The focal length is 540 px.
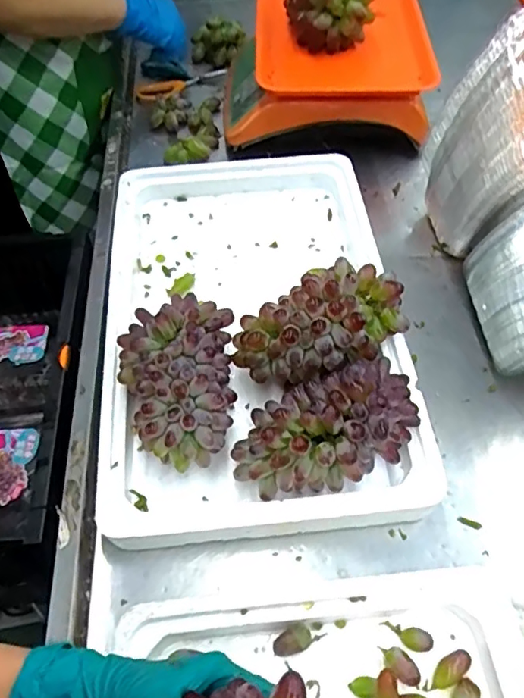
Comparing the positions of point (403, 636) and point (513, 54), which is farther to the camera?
point (513, 54)

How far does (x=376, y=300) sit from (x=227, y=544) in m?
0.271

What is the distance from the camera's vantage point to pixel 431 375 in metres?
0.590

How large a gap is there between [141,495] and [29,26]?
2.023ft

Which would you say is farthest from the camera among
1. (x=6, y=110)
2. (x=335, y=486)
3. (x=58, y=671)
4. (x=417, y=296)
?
(x=6, y=110)

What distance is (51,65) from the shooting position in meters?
0.769

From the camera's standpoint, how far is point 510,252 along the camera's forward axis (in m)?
0.523

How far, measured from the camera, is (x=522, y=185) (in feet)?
1.727

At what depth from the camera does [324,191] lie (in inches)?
28.87

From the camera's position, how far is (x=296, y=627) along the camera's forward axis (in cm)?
42.1

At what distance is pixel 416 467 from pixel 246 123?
0.542 meters

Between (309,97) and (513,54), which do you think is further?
(309,97)

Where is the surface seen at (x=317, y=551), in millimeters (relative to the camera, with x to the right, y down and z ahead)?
(50, 183, 486)

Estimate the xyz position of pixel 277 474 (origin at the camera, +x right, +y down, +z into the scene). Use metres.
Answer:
(0.013, 0.107, 0.456)

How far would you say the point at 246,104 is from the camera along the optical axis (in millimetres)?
814

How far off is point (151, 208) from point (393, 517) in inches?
19.40

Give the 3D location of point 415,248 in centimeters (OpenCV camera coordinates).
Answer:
(19.8, -13.0, 70.0)

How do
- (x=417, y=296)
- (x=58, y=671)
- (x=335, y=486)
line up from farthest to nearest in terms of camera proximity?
(x=417, y=296), (x=335, y=486), (x=58, y=671)

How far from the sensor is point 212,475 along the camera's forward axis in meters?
0.508

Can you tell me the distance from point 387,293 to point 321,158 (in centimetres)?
28.6

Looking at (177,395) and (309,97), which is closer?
(177,395)

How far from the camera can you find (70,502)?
1.603ft

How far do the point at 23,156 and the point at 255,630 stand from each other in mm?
768
